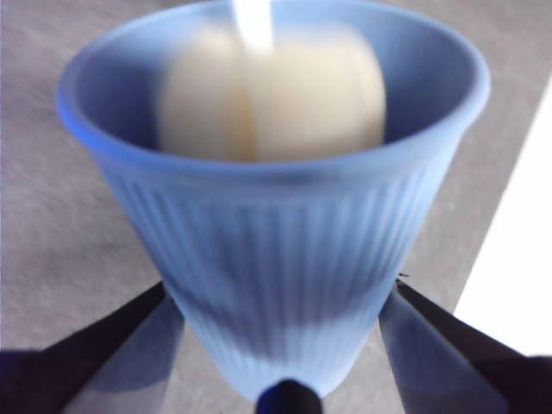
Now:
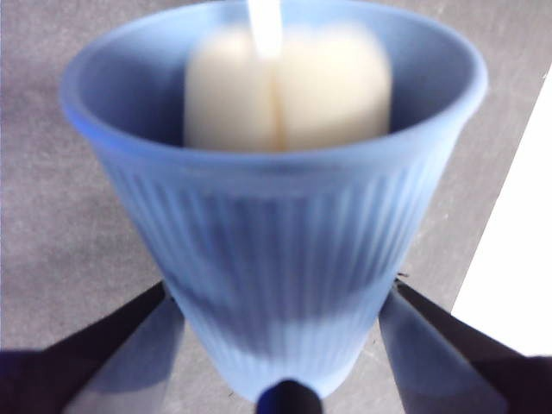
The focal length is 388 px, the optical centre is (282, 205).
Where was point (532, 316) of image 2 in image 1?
[540, 312]
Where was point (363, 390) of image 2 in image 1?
[365, 383]
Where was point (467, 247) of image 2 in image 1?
[473, 240]
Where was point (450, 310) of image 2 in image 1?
[454, 306]
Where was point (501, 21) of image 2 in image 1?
[508, 1]
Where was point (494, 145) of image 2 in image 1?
[502, 133]
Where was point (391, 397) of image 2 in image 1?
[394, 393]
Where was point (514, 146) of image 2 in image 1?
[522, 136]
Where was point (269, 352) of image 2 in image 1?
moved
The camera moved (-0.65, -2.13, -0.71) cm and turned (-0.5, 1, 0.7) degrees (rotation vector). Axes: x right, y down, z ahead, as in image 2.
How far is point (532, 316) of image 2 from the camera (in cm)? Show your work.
In image 1: (540, 312)
Lens distortion: small
With the camera's turn undone = (540, 312) rotated by (0.5, -1, -0.7) degrees = (531, 304)
Parallax in y = 304 - 316 = -12 px
Pixels from centre = 304 - 205 = 99 px
Depth = (focal length × move down - pixels from centre × move ahead) / parallax = (388 × (-2.13) - 99 × (-0.71)) / (-12) = (-826.44 - (-70.29)) / (-12) = -756.15 / (-12) = 63.0 cm
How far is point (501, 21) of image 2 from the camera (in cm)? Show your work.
In image 1: (508, 1)
Lens distortion: small
With the camera's turn undone = (508, 1) rotated by (0.5, -1, -0.7) degrees = (498, -4)
Parallax in y = -4 - 21 = -25 px
Pixels from centre = -4 - 205 = -209 px
Depth = (focal length × move down - pixels from centre × move ahead) / parallax = (388 × (-2.13) - (-209) × (-0.71)) / (-25) = (-826.44 - 148.39) / (-25) = -974.83 / (-25) = 39.0 cm
